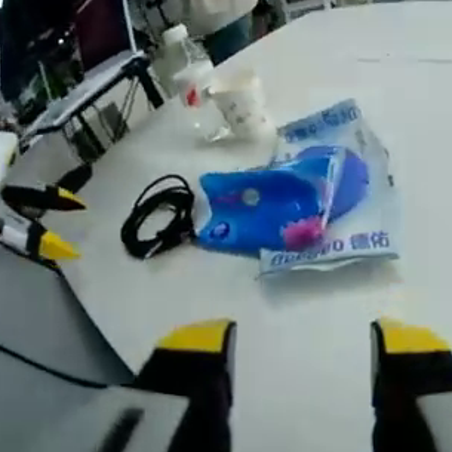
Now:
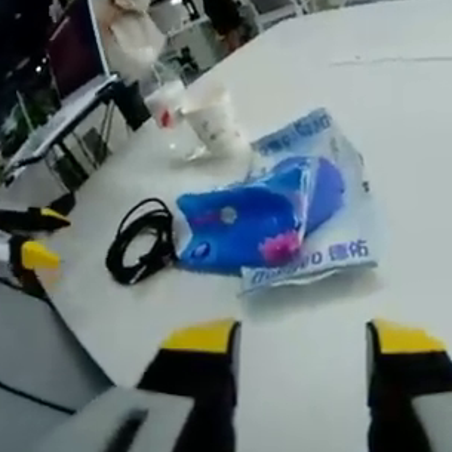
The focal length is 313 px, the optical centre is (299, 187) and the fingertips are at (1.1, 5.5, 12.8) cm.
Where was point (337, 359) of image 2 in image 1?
[351, 349]
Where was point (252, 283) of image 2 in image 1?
[271, 266]
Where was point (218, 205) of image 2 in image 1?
[242, 186]
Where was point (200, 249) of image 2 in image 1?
[219, 229]
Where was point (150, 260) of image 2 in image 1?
[167, 235]
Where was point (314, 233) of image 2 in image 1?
[336, 221]
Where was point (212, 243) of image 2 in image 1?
[232, 224]
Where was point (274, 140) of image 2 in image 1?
[301, 127]
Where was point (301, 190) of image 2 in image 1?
[327, 178]
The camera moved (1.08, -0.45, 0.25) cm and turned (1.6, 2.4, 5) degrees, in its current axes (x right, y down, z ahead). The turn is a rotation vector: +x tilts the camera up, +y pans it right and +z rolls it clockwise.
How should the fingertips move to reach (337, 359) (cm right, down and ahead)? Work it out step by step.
Same point in image 1: (351, 349)
Lens distortion: too large to triangulate
Depth ~ 17.4 cm
Right of the camera ~ 2.4 cm
Down from the camera ~ 10.8 cm
Offset = (right, down, depth) - fingertips = (2.4, 10.8, 17.4) - (1.1, 5.5, 12.8) = (1.3, 5.3, 4.6) cm
Between the fingers? no
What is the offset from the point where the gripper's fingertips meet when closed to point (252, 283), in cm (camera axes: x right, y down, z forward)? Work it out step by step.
Same point in image 1: (271, 266)
Lens distortion: too large to triangulate
Depth ~ 22.0 cm
Right of the camera ~ -3.4 cm
Down from the camera ~ 7.1 cm
Offset = (right, down, depth) - fingertips = (-3.4, 7.1, 22.0) - (1.1, 5.5, 12.8) = (-4.5, 1.6, 9.2) cm
Between the fingers? no
